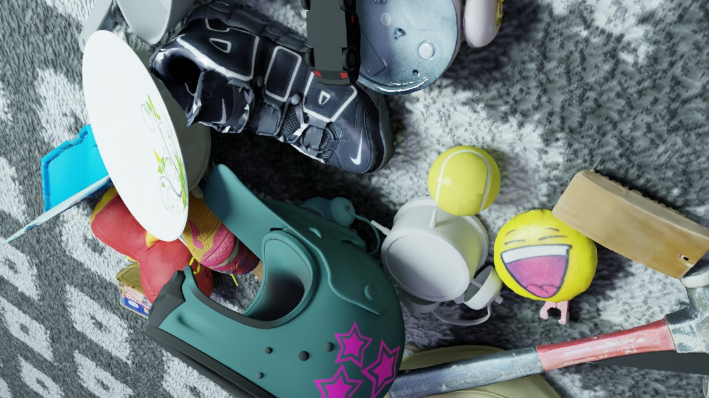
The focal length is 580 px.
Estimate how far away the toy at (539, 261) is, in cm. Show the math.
Edges: (493, 256), (597, 255)
Physical size ≈ 9.8 cm
Size in pixels = √((597 − 493)² + (256 − 255)²) = 104 px
Depth = focal length × physical size ÷ size in pixels = 580 × 9.8 ÷ 104 = 54.7 cm
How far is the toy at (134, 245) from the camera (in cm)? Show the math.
Edges: (103, 194), (209, 295)
Physical size ≈ 21.3 cm
Size in pixels = √((209 − 103)² + (295 − 194)²) = 146 px
Depth = focal length × physical size ÷ size in pixels = 580 × 21.3 ÷ 146 = 84.6 cm
